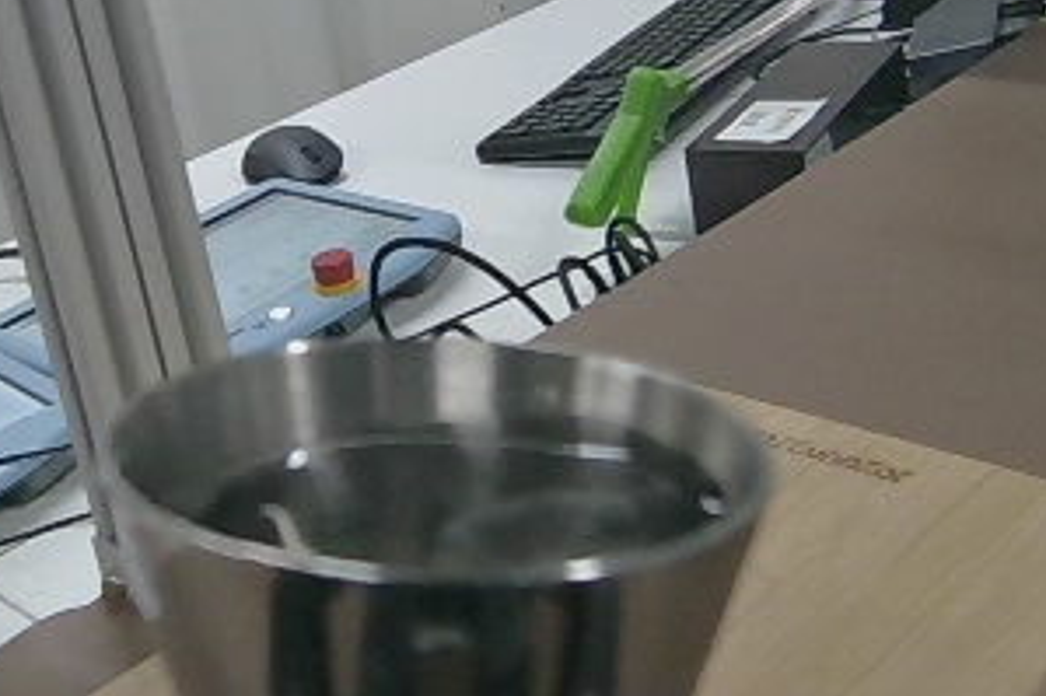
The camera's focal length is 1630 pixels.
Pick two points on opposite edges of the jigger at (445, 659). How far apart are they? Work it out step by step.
True size ≈ 3.5 cm
Edges: (162, 659), (708, 659)
Size in the image = 708 - 162 = 546 px
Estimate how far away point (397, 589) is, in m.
0.09
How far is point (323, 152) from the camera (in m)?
1.36
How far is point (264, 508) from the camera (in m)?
0.13
